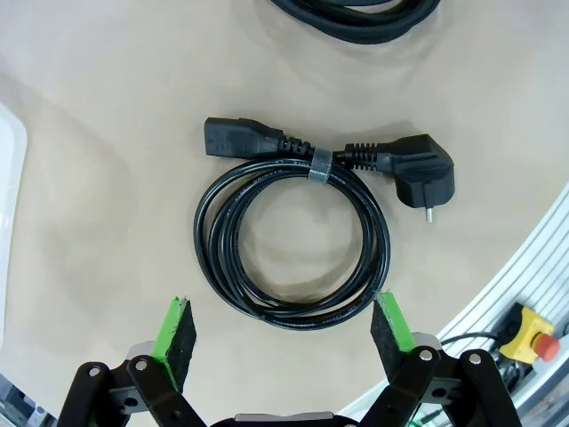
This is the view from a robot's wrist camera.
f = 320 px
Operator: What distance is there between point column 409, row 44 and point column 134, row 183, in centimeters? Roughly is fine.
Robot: 20
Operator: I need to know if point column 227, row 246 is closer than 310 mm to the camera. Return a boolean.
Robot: true
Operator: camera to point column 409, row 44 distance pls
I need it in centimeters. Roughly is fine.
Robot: 17
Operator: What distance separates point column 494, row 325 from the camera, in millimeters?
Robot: 425
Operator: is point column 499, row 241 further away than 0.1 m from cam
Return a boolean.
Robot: true
